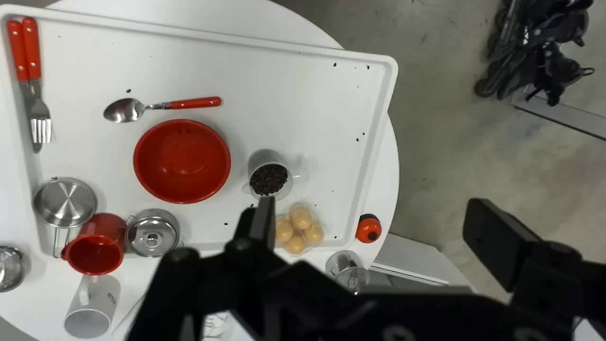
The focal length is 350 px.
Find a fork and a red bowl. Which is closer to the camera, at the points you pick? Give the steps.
Fork: at (33, 66), depth ~ 53.1 cm
Red bowl: at (182, 161), depth ~ 64.8 cm
Depths: 53.1 < 64.8
Closer: fork
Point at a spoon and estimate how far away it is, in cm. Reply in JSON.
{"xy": [163, 105], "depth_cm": 60.5}
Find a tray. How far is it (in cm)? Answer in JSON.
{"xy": [307, 109], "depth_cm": 67.8}
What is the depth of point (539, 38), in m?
1.413
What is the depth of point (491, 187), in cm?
195.6
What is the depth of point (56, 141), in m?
0.592
